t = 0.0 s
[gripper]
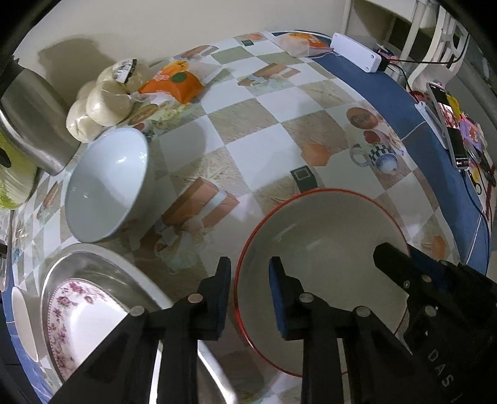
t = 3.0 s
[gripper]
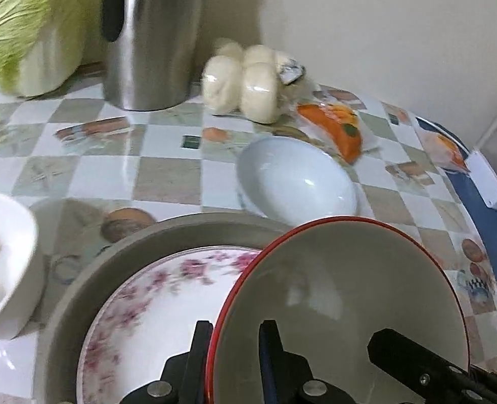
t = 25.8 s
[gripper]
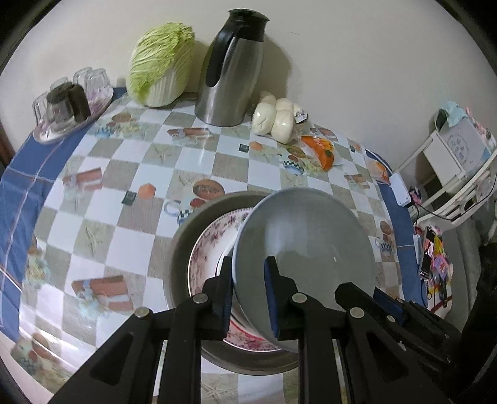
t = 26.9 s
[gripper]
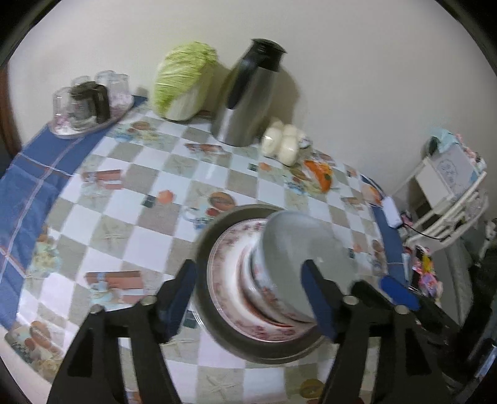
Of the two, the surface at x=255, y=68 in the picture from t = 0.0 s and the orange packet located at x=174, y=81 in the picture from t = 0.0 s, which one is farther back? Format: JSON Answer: {"estimate": "surface at x=255, y=68 in the picture from t = 0.0 s"}
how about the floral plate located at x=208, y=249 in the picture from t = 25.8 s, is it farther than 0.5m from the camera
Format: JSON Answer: {"estimate": false}
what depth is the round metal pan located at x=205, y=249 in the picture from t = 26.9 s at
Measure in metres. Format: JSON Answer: {"estimate_m": 0.236}
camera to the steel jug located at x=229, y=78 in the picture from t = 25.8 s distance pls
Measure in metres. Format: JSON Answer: {"estimate_m": 0.311}
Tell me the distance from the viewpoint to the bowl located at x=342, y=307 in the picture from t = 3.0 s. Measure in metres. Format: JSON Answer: {"estimate_m": 0.144}
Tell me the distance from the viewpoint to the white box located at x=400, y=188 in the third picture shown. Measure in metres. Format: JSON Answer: {"estimate_m": 0.496}
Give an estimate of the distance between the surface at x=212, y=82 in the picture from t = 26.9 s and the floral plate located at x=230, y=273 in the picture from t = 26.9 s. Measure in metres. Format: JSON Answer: {"estimate_m": 0.510}
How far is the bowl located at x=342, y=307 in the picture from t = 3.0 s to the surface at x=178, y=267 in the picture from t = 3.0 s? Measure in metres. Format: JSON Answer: {"estimate_m": 0.107}
